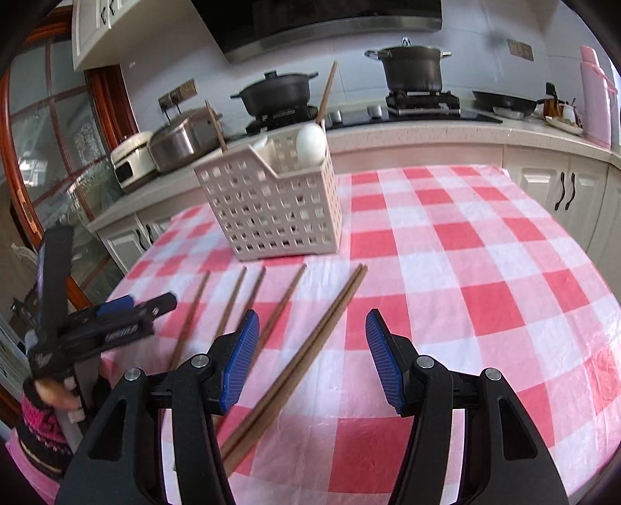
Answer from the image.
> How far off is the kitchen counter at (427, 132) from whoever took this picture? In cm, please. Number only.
41
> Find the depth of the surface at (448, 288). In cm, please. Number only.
20
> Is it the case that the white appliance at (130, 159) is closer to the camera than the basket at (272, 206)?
no
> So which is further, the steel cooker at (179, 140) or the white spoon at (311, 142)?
steel cooker
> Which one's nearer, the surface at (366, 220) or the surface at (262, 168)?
surface at (262, 168)
